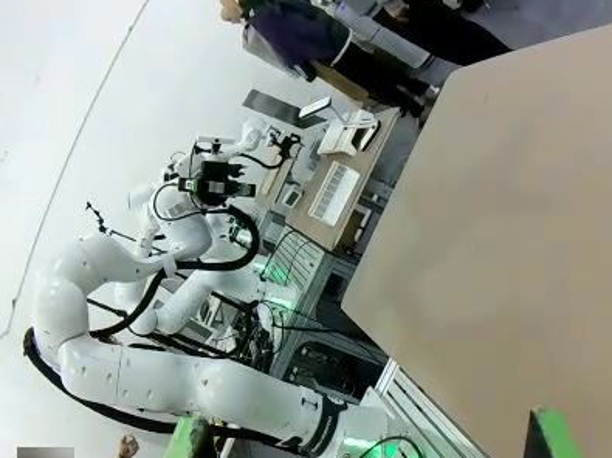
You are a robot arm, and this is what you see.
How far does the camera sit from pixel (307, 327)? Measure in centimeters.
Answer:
About 209.4 centimeters from the camera.
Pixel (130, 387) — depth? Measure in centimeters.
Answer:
Somewhere near 92.0 centimeters.
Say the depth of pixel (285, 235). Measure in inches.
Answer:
Estimated at 108.3 inches.
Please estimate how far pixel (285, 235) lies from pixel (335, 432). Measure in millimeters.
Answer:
Best guess: 1770 millimeters.
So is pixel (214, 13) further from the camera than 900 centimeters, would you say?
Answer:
no
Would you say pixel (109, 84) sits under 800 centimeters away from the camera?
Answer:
yes
